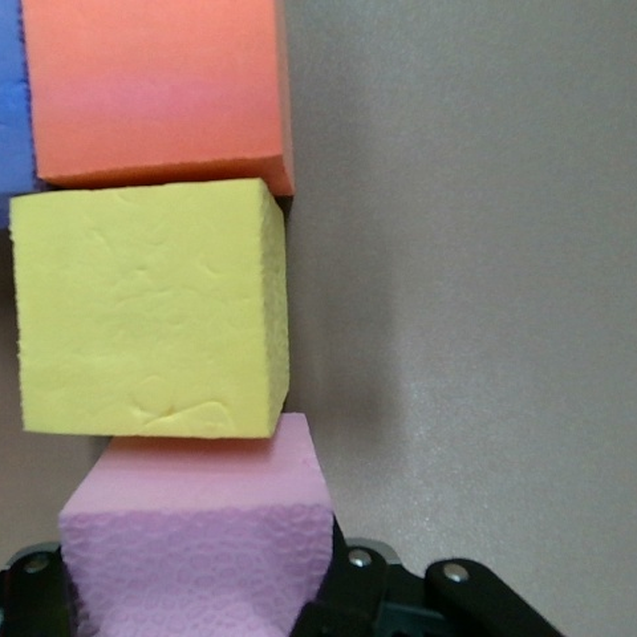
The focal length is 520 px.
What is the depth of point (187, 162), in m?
0.116
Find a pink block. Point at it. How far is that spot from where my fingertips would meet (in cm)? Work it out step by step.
Where the fingertips would meet: pixel (212, 507), depth ≈ 16.4 cm
Pink block: pixel (197, 538), depth ≈ 11.4 cm
Ahead = object depth − fingertip depth = 11.4 − 16.4 = -5.0 cm
Right of the fingertips ≈ 0.0 cm
Down from the fingertips ≈ -1.1 cm
Straight-line distance = √(ahead² + right² + down²) = √((-5.0)² + 0.0² + (-1.1)²) = 5.1 cm
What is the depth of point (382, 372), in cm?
17.0
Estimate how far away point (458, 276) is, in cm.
16.5
